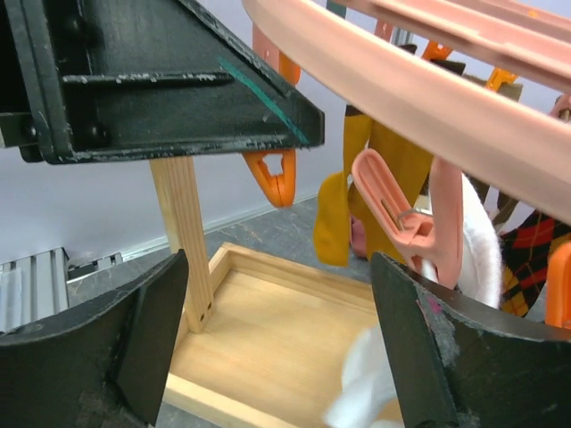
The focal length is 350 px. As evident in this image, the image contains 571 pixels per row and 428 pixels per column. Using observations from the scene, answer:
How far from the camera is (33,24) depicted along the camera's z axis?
0.091 m

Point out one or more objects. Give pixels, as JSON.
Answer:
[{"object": "white sock", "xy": [477, 245]}]

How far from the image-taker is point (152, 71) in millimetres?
108

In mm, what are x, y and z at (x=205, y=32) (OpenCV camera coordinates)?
(-24, -56, 106)

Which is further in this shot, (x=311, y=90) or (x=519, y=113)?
(x=311, y=90)

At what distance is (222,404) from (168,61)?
37.6cm

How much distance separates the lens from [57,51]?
3.73 inches

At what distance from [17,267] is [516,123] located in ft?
2.388

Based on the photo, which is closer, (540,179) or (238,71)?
(540,179)

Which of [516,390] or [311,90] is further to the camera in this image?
[311,90]

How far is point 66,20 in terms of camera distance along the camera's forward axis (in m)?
0.098

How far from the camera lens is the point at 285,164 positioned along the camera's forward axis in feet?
0.381

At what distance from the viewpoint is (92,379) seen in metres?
0.075

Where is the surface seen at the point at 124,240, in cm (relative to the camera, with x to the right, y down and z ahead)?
(-30.8, 4.9, 67.2)

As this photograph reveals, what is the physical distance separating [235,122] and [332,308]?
47.6cm

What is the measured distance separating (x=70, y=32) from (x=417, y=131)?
0.101m

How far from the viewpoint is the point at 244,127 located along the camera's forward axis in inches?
4.50

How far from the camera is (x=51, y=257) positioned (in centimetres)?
61.0
